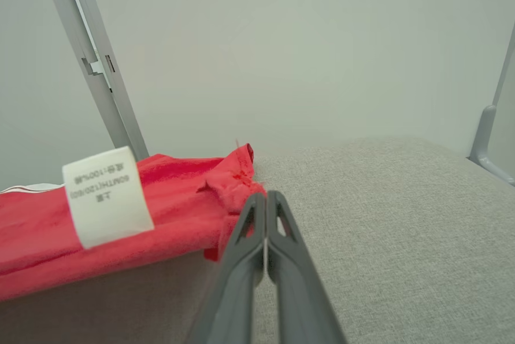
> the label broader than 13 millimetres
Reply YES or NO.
YES
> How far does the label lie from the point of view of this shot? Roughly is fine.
102 millimetres from the camera.
